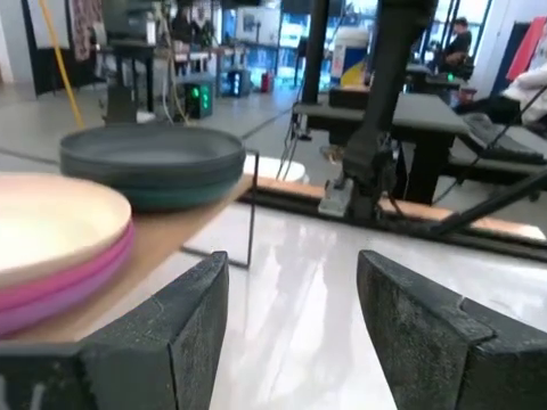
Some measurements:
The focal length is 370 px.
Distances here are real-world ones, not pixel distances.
The straight-line distance between the spot at pixel (450, 253) and the spot at pixel (483, 324) is 65 centimeters.
The distance between the lens and the spot at pixel (456, 369) is 6 centimeters.
In this image, the depth of the spot at pixel (219, 221) is roughly 69 centimeters.
In camera coordinates, the spot at pixel (463, 226) has a depth of 68 centimeters.
The spot at pixel (483, 324) lies at roughly 6 centimeters from the camera.
From the viewpoint of this photo, the spot at pixel (450, 253) is 65 centimeters away.
